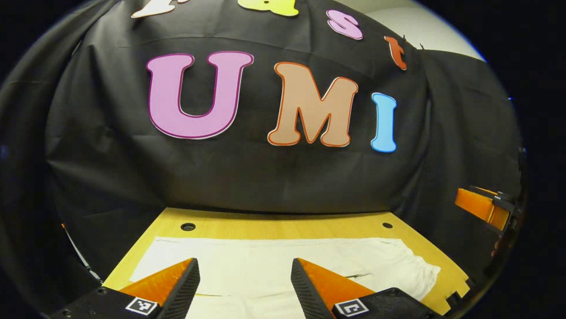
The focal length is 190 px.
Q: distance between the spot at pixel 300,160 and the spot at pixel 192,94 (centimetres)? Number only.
43.9
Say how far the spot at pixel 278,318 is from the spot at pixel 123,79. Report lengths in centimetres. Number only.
88.7
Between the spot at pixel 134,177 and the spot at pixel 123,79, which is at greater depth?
spot at pixel 134,177
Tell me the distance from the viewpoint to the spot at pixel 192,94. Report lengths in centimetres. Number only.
50.2
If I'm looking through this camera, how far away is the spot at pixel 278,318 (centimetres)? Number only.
24.6
